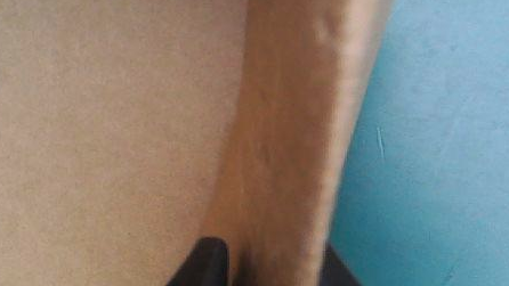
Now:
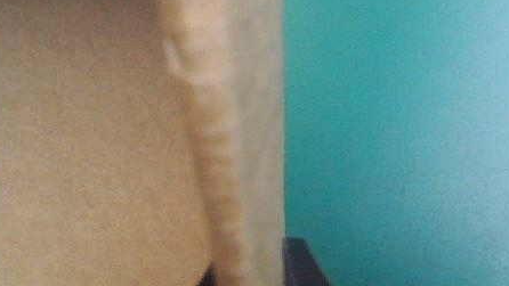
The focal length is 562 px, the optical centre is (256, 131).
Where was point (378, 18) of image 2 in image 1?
out of view
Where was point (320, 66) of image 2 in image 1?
out of view
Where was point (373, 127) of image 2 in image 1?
out of view
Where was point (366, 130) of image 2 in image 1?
out of view
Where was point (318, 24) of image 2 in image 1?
out of view
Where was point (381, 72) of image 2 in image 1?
out of view
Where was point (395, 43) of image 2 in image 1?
out of view
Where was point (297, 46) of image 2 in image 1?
out of view
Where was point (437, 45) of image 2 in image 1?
out of view
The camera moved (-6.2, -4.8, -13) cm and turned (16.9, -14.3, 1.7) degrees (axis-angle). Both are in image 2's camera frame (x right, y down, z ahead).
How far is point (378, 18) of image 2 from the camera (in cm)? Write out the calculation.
Same point in image 1: out of view, so can't triangulate
Estimated depth ≈ 42.1 cm
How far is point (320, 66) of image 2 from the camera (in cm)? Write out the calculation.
Same point in image 1: out of view, so can't triangulate
Estimated depth ≈ 42.8 cm
